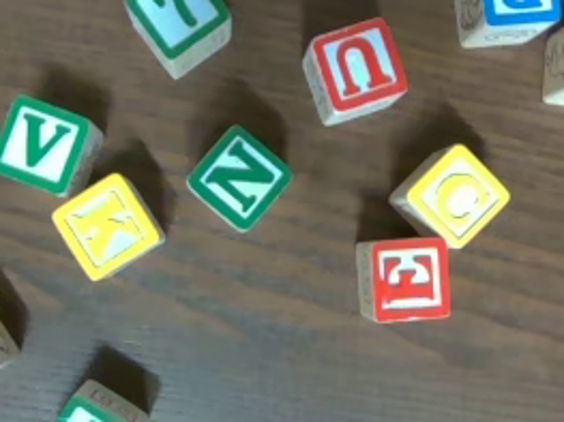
The true width of the green block at (241, 176) is 1.2 in.
The real width of the pale yellow-faced cube at (108, 228) is roughly 1.2 in.
The depth of the pale yellow-faced cube at (108, 228) is 10.1 in.
Width-wise, the yellow cube at (451, 198) comes in at 1.3 in.
A straight line from the pale yellow-faced cube at (108, 228) to the yellow cube at (451, 198) would be 5.1 in long.
The yellow cube at (451, 198) has a depth from the camera of 10.3 in.
In camera coordinates, the green block at (241, 176) has a depth of 10.2 in.
